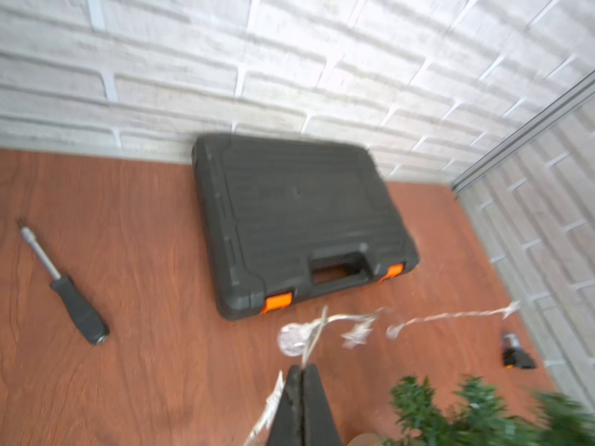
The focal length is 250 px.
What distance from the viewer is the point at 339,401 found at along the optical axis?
0.37 metres

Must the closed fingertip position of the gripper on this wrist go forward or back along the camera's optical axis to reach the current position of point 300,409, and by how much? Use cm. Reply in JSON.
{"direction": "back", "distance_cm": 2.3}

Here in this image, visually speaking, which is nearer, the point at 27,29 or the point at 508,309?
the point at 27,29

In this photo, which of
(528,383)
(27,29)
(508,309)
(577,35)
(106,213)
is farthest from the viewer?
(508,309)

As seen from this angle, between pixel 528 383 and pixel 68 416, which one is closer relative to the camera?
pixel 68 416

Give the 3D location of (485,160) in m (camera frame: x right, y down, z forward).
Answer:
(0.555, -0.173, 0.728)

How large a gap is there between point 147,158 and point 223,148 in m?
0.16

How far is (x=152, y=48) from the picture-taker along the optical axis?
1.114 feet

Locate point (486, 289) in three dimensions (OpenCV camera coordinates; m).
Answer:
(0.480, 0.158, 0.617)

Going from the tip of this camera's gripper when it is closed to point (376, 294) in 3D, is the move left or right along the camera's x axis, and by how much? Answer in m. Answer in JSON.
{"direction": "right", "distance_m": 0.151}

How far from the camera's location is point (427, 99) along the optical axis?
1.668ft

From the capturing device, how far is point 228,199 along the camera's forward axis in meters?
0.37

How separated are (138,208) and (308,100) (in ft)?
1.08

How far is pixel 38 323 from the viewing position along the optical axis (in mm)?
295

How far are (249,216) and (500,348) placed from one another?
2.031 ft

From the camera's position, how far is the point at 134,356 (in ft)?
1.02

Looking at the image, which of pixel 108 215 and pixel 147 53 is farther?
pixel 108 215

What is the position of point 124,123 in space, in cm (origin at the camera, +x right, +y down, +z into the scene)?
(-27.7, -15.0, 41.4)

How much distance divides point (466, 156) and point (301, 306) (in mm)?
642

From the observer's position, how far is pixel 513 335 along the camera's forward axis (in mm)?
560

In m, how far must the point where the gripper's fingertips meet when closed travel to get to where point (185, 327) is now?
0.30

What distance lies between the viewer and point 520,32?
427 mm

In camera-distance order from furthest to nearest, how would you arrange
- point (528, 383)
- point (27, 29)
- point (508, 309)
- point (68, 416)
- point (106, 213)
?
point (508, 309) → point (528, 383) → point (106, 213) → point (27, 29) → point (68, 416)

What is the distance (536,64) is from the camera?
487mm

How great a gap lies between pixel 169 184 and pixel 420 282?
21.11 inches

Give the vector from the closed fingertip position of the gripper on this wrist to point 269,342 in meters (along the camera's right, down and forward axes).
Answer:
(-0.044, 0.114, 0.278)

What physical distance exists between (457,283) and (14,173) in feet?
2.75
